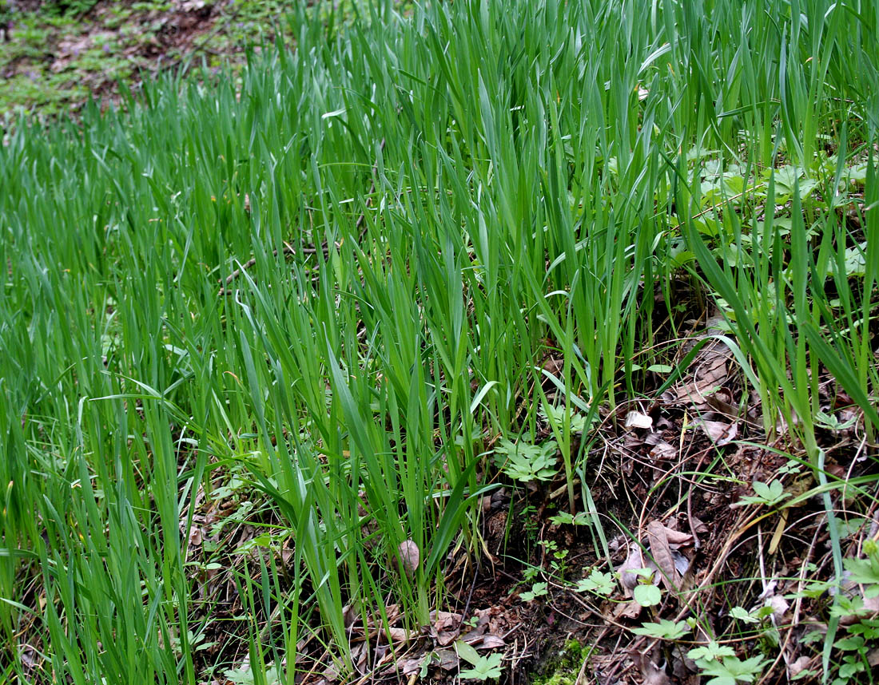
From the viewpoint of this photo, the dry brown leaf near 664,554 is 1.000m away.
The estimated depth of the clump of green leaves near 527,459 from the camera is 1.108m.
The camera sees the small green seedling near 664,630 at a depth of 0.923m.
